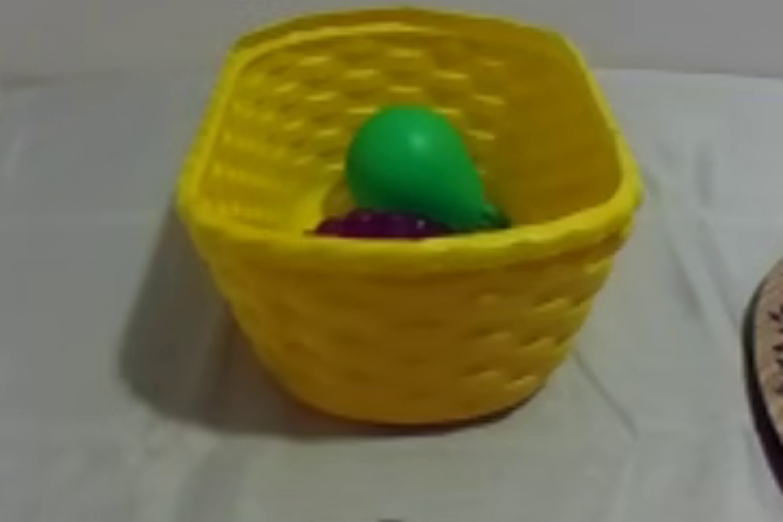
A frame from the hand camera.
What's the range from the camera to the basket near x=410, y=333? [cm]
31.0
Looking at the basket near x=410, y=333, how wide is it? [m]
0.172
